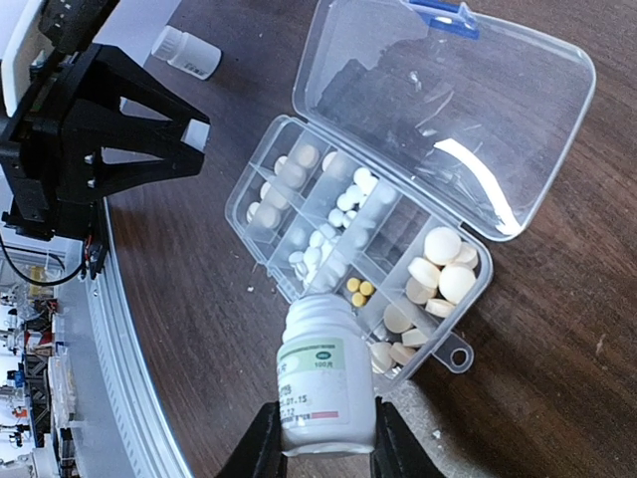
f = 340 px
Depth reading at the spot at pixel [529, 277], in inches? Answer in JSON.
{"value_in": 3.9}
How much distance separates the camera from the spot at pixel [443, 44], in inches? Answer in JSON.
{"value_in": 5.2}
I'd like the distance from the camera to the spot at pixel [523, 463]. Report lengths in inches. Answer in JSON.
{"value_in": 3.3}
